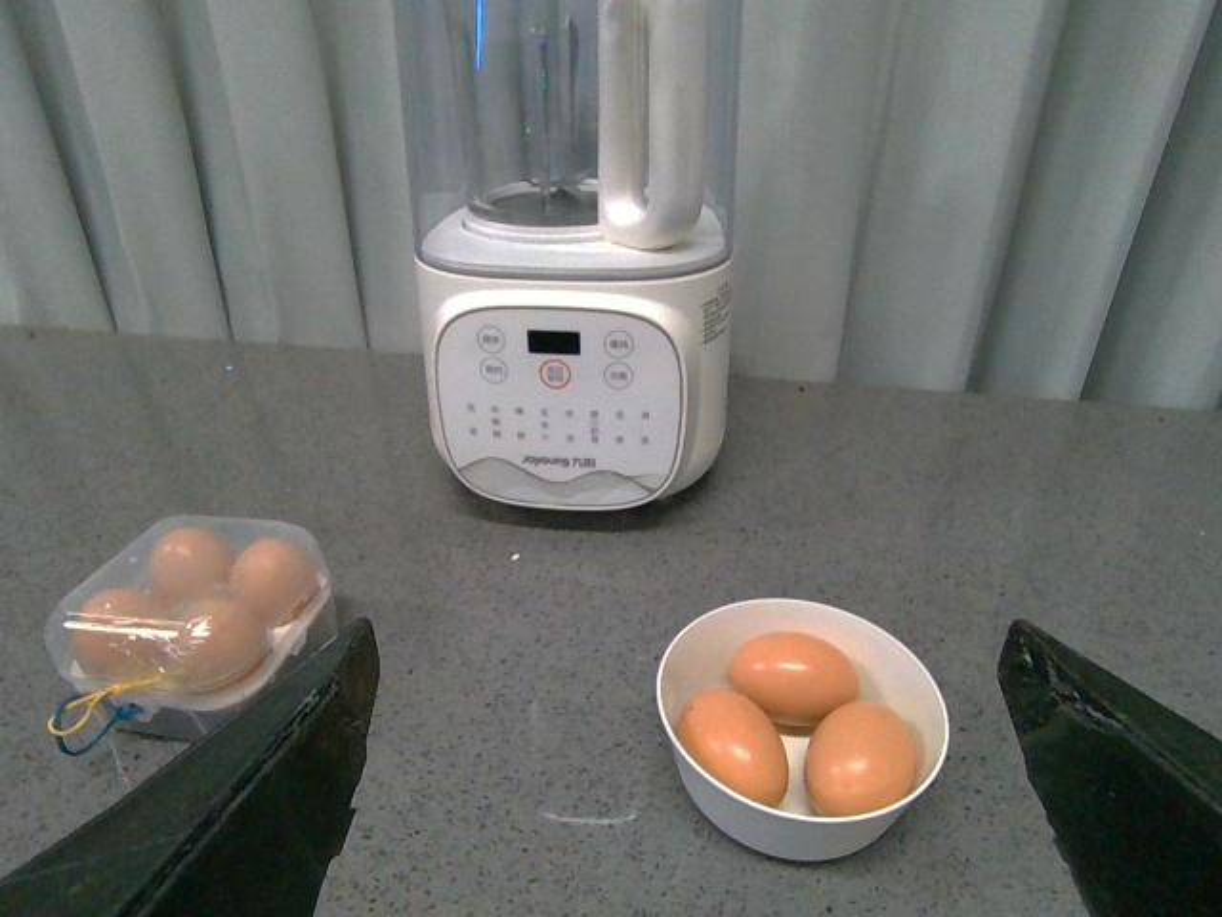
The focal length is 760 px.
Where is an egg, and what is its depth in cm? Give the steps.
Pixel: (728, 734)
Edge pixels: (690, 702), (785, 785)
Apparent size = √((785 - 690)² + (785 - 702)²) = 126 px
Real size ≈ 5.1 cm
Depth = focal length · real size / apparent size = 760 · 5.1 / 126 = 30.8 cm
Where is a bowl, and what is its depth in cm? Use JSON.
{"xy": [787, 831], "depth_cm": 28.7}
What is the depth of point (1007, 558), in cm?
48.2
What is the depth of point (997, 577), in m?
0.467
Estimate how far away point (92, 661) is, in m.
0.349
